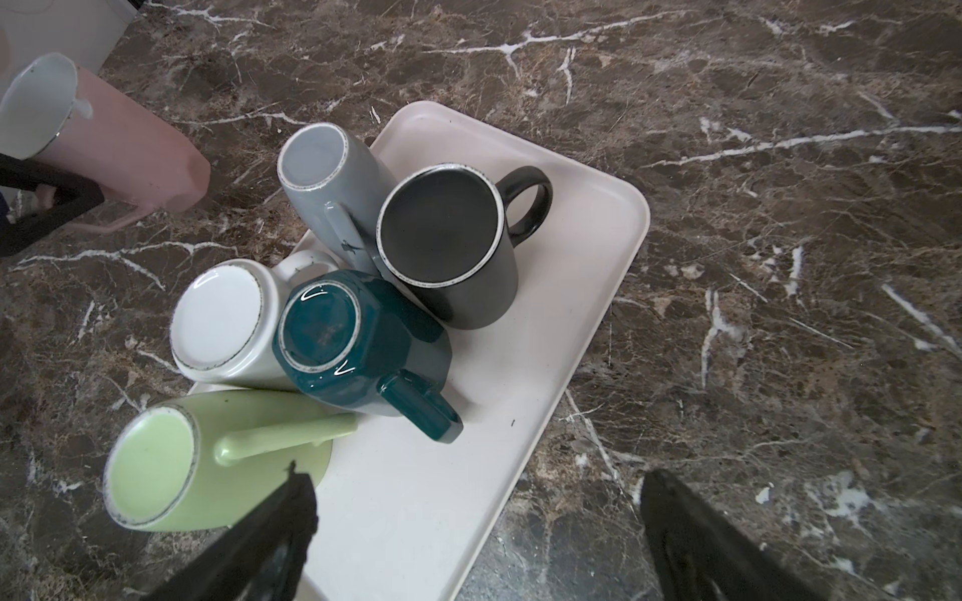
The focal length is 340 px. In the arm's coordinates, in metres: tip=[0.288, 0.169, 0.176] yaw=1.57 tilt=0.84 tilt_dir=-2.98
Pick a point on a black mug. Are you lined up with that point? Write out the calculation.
Black mug: pixel (442, 229)
Going straight down, the gripper lands at: (519, 453)
Gap right in the image ~ -0.032 m
Gap up in the image ~ 0.120 m
Image right, in the arm's axes = (cos(yaw), sin(yaw)) = (cos(1.57), sin(1.57)) = (0.001, 1.000)
Image up, in the arm's axes = (-sin(yaw), cos(yaw)) = (-1.000, 0.001)
Move = gap right * image right + gap up * image up = -0.032 * (0.001, 1.000) + 0.120 * (-1.000, 0.001) = (-0.120, -0.032) m
New position = tip + move = (0.288, 0.169) + (-0.120, -0.032) = (0.168, 0.137) m
Distance to move = sqrt((-0.120)**2 + (-0.032)**2) = 0.124 m
Lined up (within 0.02 m)? 0.124 >= 0.02, so no
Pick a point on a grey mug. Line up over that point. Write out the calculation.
Grey mug: pixel (322, 172)
Going straight down, the gripper lands at: (519, 453)
Gap right in the image ~ -0.113 m
Gap up in the image ~ 0.165 m
Image right, in the arm's axes = (cos(yaw), sin(yaw)) = (cos(1.57), sin(1.57)) = (0.001, 1.000)
Image up, in the arm's axes = (-sin(yaw), cos(yaw)) = (-1.000, 0.001)
Move = gap right * image right + gap up * image up = -0.113 * (0.001, 1.000) + 0.165 * (-1.000, 0.001) = (-0.165, -0.113) m
New position = tip + move = (0.288, 0.169) + (-0.165, -0.113) = (0.123, 0.056) m
Distance to move = sqrt((-0.165)**2 + (-0.113)**2) = 0.200 m
Lined up before the move (within 0.02 m)? 0.200 >= 0.02, so no
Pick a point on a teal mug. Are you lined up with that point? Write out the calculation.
Teal mug: pixel (333, 333)
Going straight down, the gripper lands at: (519, 453)
Gap right in the image ~ -0.085 m
Gap up in the image ~ 0.059 m
Image right, in the arm's axes = (cos(yaw), sin(yaw)) = (cos(1.57), sin(1.57)) = (0.001, 1.000)
Image up, in the arm's axes = (-sin(yaw), cos(yaw)) = (-1.000, 0.001)
Move = gap right * image right + gap up * image up = -0.085 * (0.001, 1.000) + 0.059 * (-1.000, 0.001) = (-0.059, -0.085) m
New position = tip + move = (0.288, 0.169) + (-0.059, -0.085) = (0.229, 0.084) m
Distance to move = sqrt((-0.059)**2 + (-0.085)**2) = 0.103 m
Lined up (within 0.02 m)? 0.103 >= 0.02, so no
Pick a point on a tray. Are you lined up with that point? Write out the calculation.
Tray: pixel (624, 208)
Going straight down, the gripper lands at: (519, 453)
Gap right in the image ~ 0.099 m
Gap up in the image ~ 0.179 m
Image right, in the arm's axes = (cos(yaw), sin(yaw)) = (cos(1.57), sin(1.57)) = (0.001, 1.000)
Image up, in the arm's axes = (-sin(yaw), cos(yaw)) = (-1.000, 0.001)
Move = gap right * image right + gap up * image up = 0.099 * (0.001, 1.000) + 0.179 * (-1.000, 0.001) = (-0.179, 0.099) m
New position = tip + move = (0.288, 0.169) + (-0.179, 0.099) = (0.109, 0.268) m
Distance to move = sqrt((-0.179)**2 + 0.099**2) = 0.205 m
Lined up (within 0.02 m)? 0.205 >= 0.02, so no
